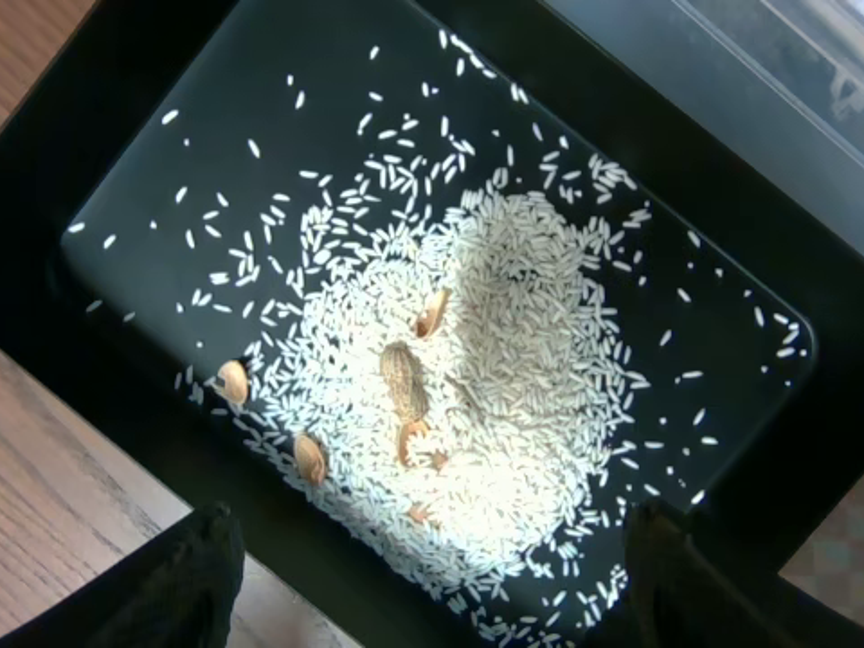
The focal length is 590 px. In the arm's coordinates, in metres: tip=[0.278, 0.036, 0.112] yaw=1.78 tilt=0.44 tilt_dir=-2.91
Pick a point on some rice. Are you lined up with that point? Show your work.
Rice: at (477, 362)
Spot straight below the gripper: (426, 414)
Offset right in the picture ≈ 0.018 m
Offset up in the picture ≈ 0.019 m
Picture right, in the arm's axes = (cos(yaw), sin(yaw)) = (cos(1.78), sin(1.78)) = (-0.208, 0.978)
Picture up, in the arm's axes = (-sin(yaw), cos(yaw)) = (-0.978, -0.208)
Move = offset right × picture right + offset up × picture up = 0.018 × (-0.208, 0.978) + 0.019 × (-0.978, -0.208) = (-0.022, 0.014) m
Goal = tip + move = (0.278, 0.036) + (-0.022, 0.014) = (0.256, 0.050) m
Length of the move = √((-0.022)² + 0.014²) = 0.026 m
Lined up (within 0.02 m)? 0.026 ≥ 0.02, so no
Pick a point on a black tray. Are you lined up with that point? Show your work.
Black tray: at (11, 236)
Spot straight below the gripper: (426, 414)
Offset right in the picture ≈ -0.146 m
Offset up in the picture ≈ 0.061 m
Picture right, in the arm's axes = (cos(yaw), sin(yaw)) = (cos(1.78), sin(1.78)) = (-0.208, 0.978)
Picture up, in the arm's axes = (-sin(yaw), cos(yaw)) = (-0.978, -0.208)
Move = offset right × picture right + offset up × picture up = -0.146 × (-0.208, 0.978) + 0.061 × (-0.978, -0.208) = (-0.029, -0.155) m
Goal = tip + move = (0.278, 0.036) + (-0.029, -0.155) = (0.249, -0.119) m
Length of the move = √((-0.029)² + (-0.155)²) = 0.158 m
Lined up (within 0.02 m)? 0.158 ≥ 0.02, so no
